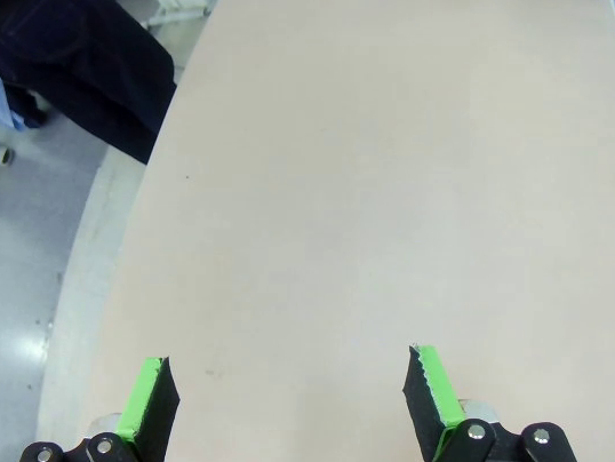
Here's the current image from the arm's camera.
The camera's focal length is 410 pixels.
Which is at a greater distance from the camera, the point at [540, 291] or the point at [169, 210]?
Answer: point at [169, 210]
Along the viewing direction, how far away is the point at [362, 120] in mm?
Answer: 456
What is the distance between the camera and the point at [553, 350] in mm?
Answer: 330
